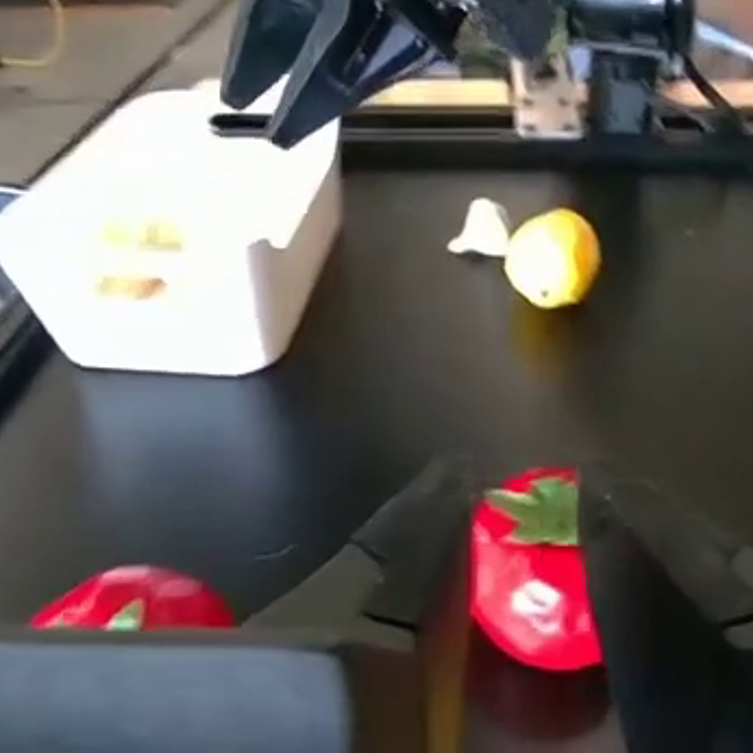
Relative to the fingertips, is the white basket at (x=107, y=270) or the red tomato at (x=534, y=614) nearer? Answer in a sentence.

I'd say the red tomato.

